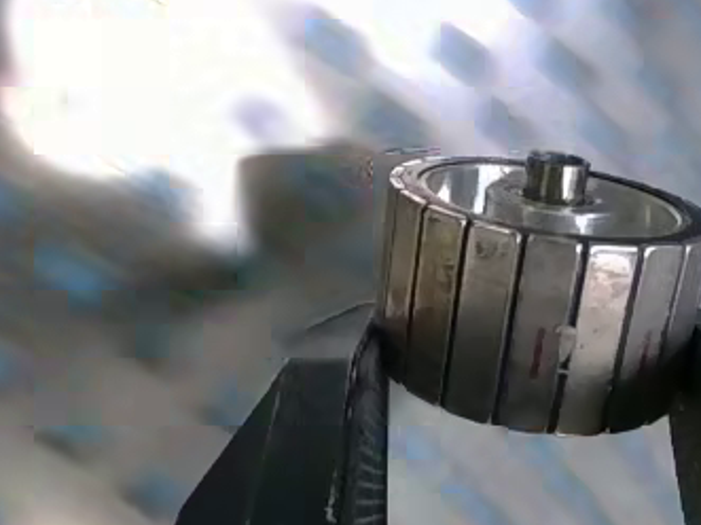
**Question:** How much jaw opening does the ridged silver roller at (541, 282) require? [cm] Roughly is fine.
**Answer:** 3 centimeters

